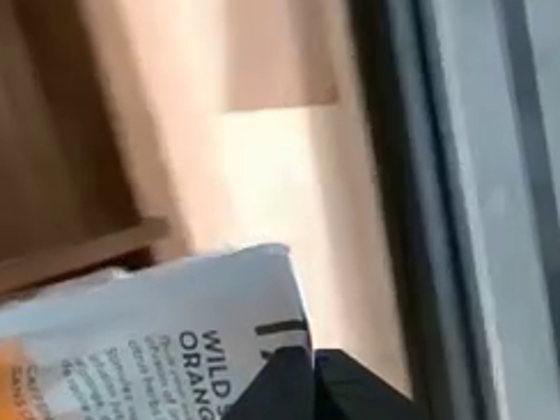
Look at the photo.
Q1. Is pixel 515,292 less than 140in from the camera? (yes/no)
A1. yes

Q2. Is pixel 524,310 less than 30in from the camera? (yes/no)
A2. no

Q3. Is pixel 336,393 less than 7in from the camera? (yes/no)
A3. yes

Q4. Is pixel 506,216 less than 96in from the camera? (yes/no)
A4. yes

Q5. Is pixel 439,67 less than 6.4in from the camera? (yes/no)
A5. no

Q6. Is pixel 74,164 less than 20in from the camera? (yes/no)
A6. yes

